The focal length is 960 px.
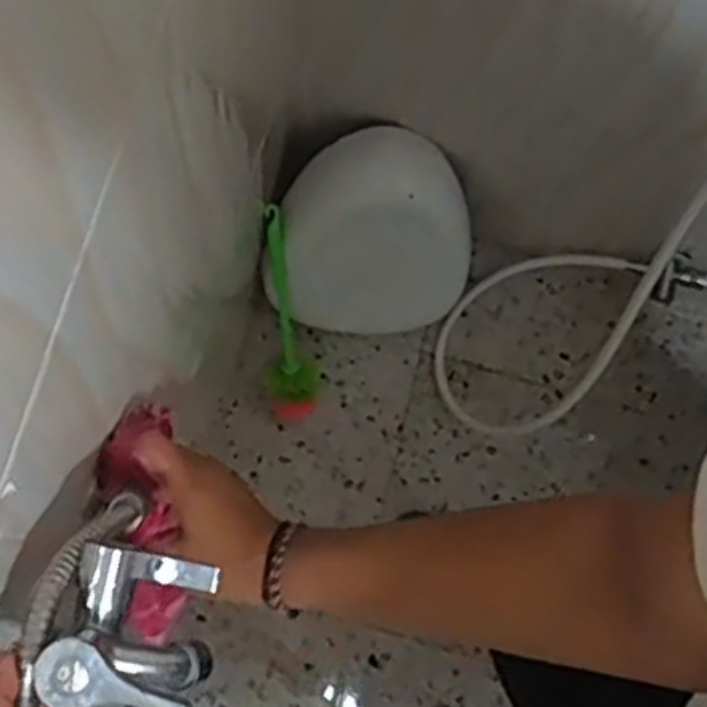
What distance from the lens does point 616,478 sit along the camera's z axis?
1.40 m

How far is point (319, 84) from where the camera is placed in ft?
3.68

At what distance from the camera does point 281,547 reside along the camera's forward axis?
567 millimetres

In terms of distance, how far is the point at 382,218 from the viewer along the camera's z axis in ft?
3.93

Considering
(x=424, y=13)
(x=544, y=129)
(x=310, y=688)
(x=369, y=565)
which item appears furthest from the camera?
(x=310, y=688)

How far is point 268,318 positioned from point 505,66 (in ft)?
1.76

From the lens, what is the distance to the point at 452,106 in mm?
1136

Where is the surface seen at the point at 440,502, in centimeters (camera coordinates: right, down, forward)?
(12.2, 21.1, 139.5)

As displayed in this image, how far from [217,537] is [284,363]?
0.77m

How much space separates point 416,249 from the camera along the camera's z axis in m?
1.24

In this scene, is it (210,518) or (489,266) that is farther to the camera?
(489,266)

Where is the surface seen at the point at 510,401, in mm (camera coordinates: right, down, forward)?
(228, 68, 1427)

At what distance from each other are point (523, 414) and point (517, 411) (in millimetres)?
10

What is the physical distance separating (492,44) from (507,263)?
18.89 inches

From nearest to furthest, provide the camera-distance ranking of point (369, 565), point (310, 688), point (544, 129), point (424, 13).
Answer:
point (369, 565)
point (424, 13)
point (544, 129)
point (310, 688)

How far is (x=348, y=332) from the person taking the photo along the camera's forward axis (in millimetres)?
1417

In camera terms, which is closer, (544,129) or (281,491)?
(544,129)

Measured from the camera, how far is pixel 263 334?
141.1 cm

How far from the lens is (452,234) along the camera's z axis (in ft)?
3.97

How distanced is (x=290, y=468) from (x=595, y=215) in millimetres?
544

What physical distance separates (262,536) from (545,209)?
0.84 m

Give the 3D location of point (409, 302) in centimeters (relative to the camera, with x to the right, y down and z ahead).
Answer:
(7.7, -7.3, 134.8)

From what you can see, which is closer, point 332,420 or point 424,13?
point 424,13
